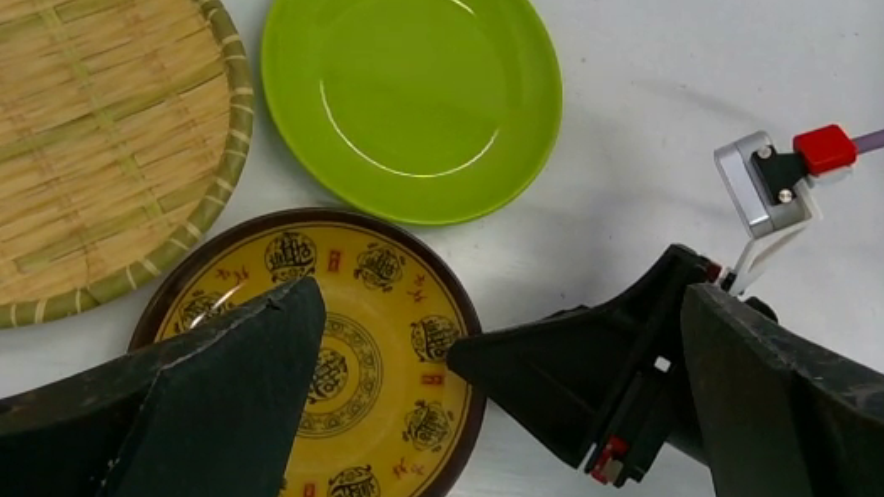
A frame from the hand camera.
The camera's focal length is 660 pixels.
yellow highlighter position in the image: Not in frame.
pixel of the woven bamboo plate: (90, 98)
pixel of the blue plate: Not in view.
